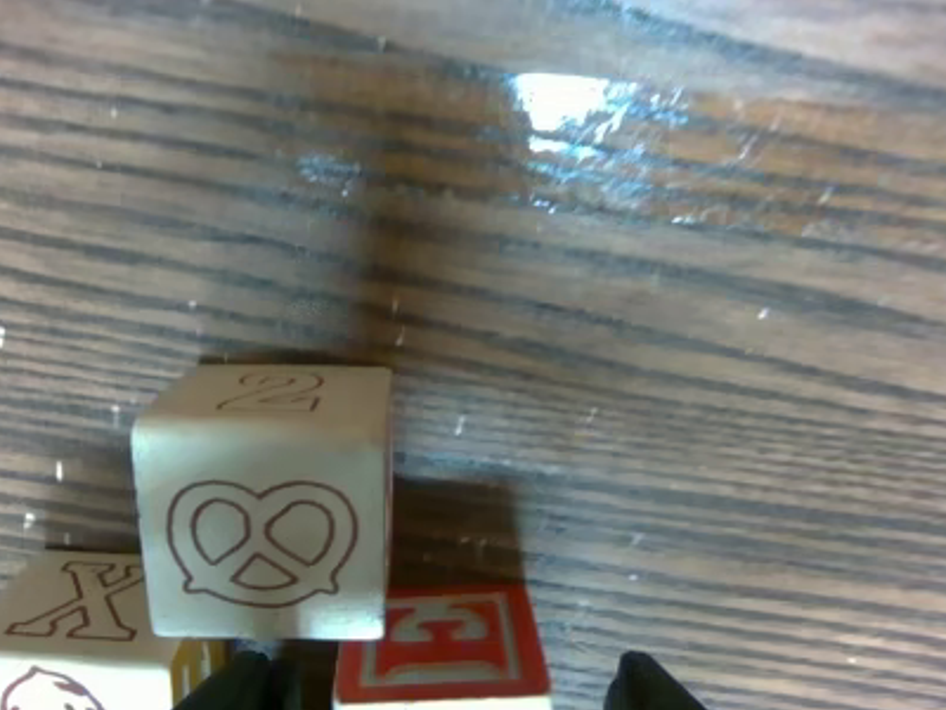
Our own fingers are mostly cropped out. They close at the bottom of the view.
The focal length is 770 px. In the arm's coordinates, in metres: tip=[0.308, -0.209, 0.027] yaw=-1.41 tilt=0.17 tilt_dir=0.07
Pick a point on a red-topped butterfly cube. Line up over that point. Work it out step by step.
Red-topped butterfly cube: pixel (441, 687)
Where the gripper would land: (417, 634)
Gap right in the image: about 0.003 m
Gap up in the image: about -0.005 m
Image right, in the arm's axes = (cos(yaw), sin(yaw)) = (cos(-1.41), sin(-1.41)) = (0.160, -0.987)
Image up, in the arm's axes = (-sin(yaw), cos(yaw)) = (0.987, 0.160)
Move = gap right * image right + gap up * image up = 0.003 * (0.160, -0.987) + (-0.005) * (0.987, 0.160) = (-0.004, -0.004) m
Target = tip + move = (0.308, -0.209) + (-0.004, -0.004) = (0.304, -0.213) m
Length of the move = sqrt((-0.004)^2 + (-0.004)^2) = 0.006 m
Already lined up (within 0.02 m)? 0.006 < 0.02, so yes
